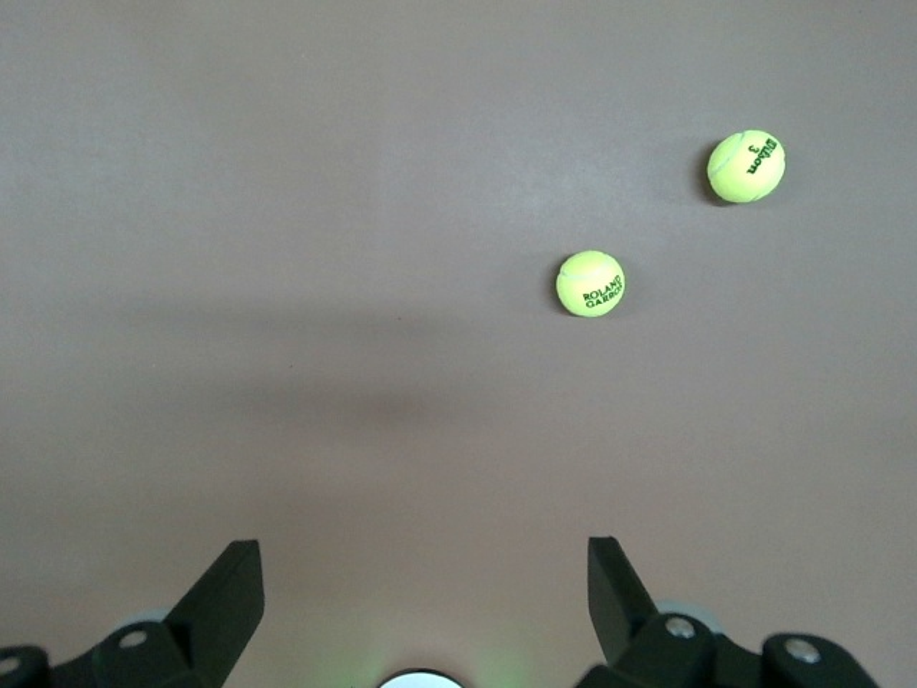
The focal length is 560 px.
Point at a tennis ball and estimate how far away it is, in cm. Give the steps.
Pixel: (747, 164)
Edge pixels: (745, 131), (745, 201)
Span in pixels = 201 - 131 = 70 px
Real span ~ 6.6 cm
Depth = focal length * real span / span in pixels = 560 * 6.6 / 70 = 52.8 cm
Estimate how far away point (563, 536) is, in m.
0.667
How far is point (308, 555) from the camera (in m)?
0.681
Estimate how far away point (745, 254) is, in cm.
60.0
